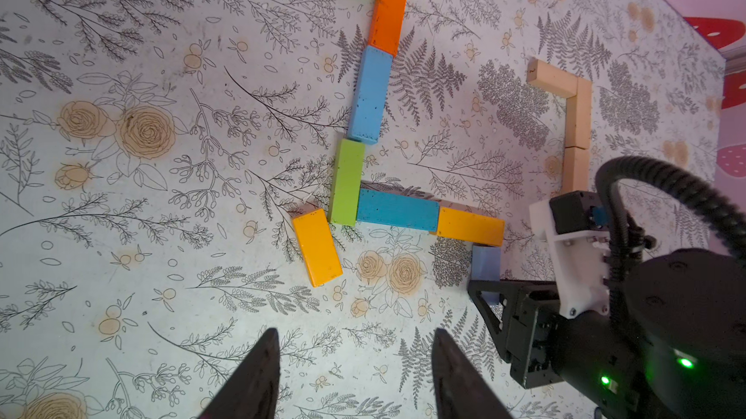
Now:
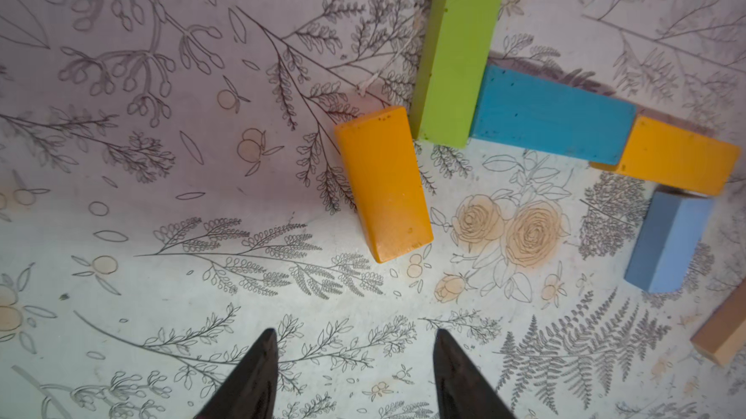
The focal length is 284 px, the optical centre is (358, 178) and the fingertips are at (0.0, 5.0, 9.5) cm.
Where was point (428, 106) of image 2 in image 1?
[334, 207]
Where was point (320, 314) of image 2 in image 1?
[282, 325]
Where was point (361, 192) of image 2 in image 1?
[305, 250]
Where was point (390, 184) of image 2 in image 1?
[318, 244]
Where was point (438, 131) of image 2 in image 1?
[340, 218]
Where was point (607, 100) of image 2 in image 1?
[424, 201]
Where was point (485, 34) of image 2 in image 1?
[358, 176]
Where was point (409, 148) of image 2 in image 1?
[326, 226]
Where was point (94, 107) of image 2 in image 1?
[180, 214]
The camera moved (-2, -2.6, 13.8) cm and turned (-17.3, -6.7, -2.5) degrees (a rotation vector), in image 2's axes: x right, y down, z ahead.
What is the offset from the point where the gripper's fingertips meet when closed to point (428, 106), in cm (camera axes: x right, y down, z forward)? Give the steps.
In image 1: (334, 207)
Lens distortion: small
Corrected for the turn = (334, 207) rotated by (17.3, 6.7, 2.5) degrees = (368, 120)
Parallax in x = 368 − 428 = -60 px
Pixels from centre = 368 − 358 = 10 px
Depth = (focal length × move right − pixels from centre × move ahead) / parallax = (284 × (-2) − 10 × 13.8) / (-60) = (-568 − 138) / (-60) = -706 / (-60) = 11.8 cm
Right of the camera ≈ 2.9 cm
Down from the camera ≈ -2.8 cm
From the fingertips = (right, down, depth) − fingertips = (2.9, -2.8, 11.8) − (0.0, 5.0, 9.5) = (2.9, -7.8, 2.3) cm
Would closing now pinch that exact spot? no
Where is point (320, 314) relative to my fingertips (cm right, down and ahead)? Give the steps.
In image 1: (282, 325)
Lens distortion: small
Corrected for the turn = (282, 325) rotated by (17.3, 6.7, 2.5) degrees = (319, 224)
Parallax in y = 224 − 314 = -90 px
Pixels from centre = 224 − 178 = 46 px
Depth = (focal length × move down − pixels from centre × move ahead) / parallax = (284 × (-2.6) − 46 × 13.8) / (-90) = (-738.4 − 634.8) / (-90) = -1373.2 / (-90) = 15.3 cm
Right of the camera ≈ -2.0 cm
Down from the camera ≈ 6.8 cm
From the fingertips = (right, down, depth) − fingertips = (-2.0, 6.8, 15.3) − (0.0, 5.0, 9.5) = (-2.0, 1.8, 5.8) cm
Would closing now pinch that exact spot? no
